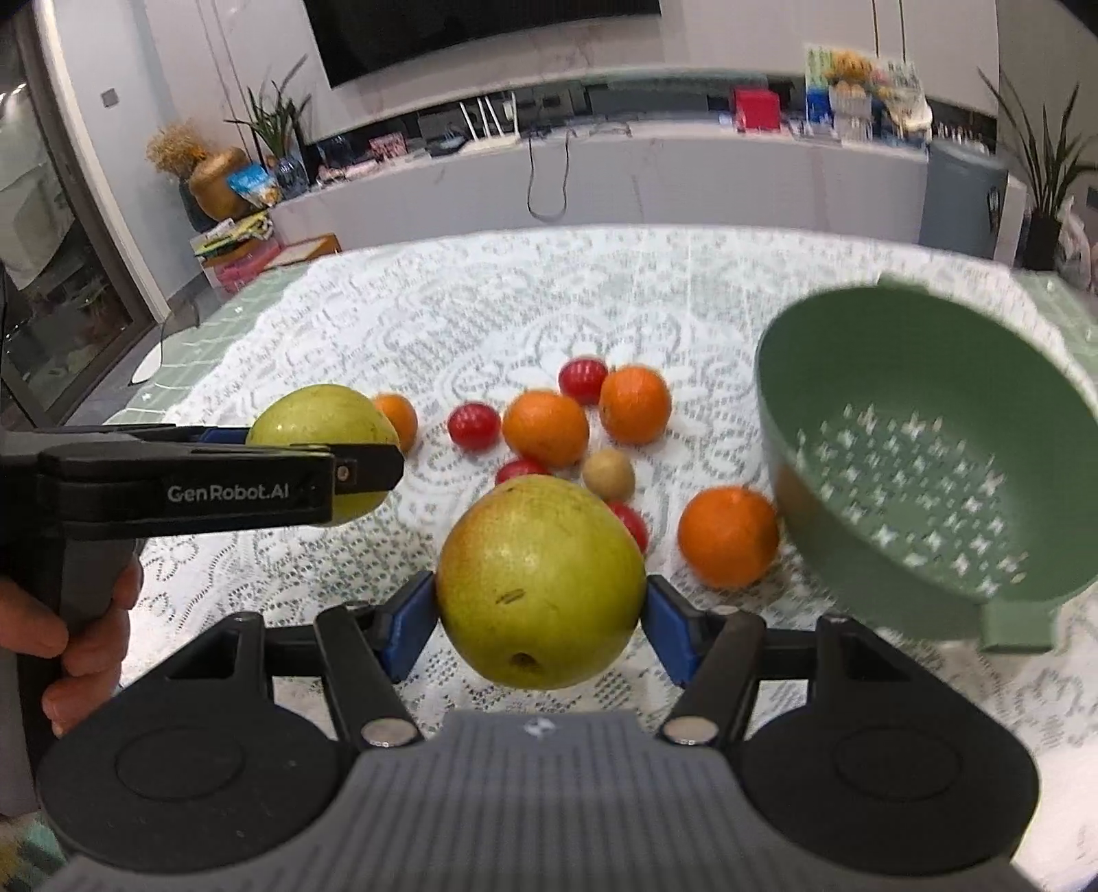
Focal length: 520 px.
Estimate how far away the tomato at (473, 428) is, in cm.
31.4
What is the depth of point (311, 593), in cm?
26.2
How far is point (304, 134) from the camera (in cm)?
170.1
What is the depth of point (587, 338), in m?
0.376
